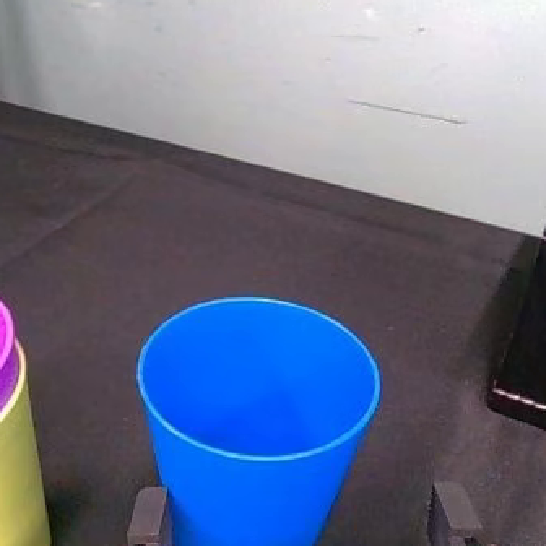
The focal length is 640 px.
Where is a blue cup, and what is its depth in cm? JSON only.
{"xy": [259, 387], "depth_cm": 21.2}
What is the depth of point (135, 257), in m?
0.360
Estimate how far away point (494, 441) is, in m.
0.258
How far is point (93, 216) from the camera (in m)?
0.393
